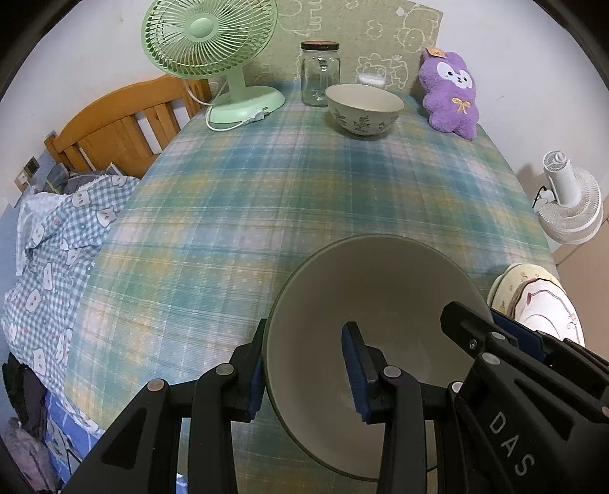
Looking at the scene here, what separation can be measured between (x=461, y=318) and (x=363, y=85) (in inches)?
15.74

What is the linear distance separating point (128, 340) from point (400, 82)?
70.3cm

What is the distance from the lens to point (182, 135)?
14.18 inches

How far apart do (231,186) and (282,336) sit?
0.241m

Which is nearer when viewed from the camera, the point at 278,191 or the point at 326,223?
the point at 326,223

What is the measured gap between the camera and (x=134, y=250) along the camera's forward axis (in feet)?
0.777

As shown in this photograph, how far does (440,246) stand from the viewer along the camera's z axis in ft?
0.763

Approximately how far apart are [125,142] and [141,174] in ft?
0.548

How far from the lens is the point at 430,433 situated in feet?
0.266

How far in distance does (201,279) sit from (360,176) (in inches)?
9.00

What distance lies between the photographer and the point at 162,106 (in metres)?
0.459

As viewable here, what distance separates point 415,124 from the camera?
368 mm

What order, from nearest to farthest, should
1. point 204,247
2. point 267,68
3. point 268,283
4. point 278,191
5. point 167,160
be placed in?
1. point 268,283
2. point 204,247
3. point 278,191
4. point 167,160
5. point 267,68

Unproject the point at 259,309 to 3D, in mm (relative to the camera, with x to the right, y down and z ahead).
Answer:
(-42, 40, 204)

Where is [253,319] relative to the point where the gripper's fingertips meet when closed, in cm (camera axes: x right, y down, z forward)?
(-4.7, 1.3, 7.0)

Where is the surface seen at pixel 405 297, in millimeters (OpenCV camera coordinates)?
(61, 20, 134)

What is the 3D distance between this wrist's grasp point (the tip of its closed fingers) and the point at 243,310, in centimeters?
9.3

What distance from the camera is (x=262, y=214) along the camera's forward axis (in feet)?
0.837

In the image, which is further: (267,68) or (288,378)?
(267,68)

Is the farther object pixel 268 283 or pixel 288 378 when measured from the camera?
pixel 268 283

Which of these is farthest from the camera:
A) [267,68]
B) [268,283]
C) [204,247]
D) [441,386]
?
[267,68]

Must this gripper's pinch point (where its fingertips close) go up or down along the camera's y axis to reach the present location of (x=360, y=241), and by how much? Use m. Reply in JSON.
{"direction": "up", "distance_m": 0.047}

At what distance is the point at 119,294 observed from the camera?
209mm

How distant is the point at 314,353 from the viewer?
0.381 ft

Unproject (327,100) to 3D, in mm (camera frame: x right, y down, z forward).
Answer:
(30, -242, 280)

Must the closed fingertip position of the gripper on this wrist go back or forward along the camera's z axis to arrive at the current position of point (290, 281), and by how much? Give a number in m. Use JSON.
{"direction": "back", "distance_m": 0.023}

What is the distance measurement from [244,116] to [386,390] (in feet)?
1.502
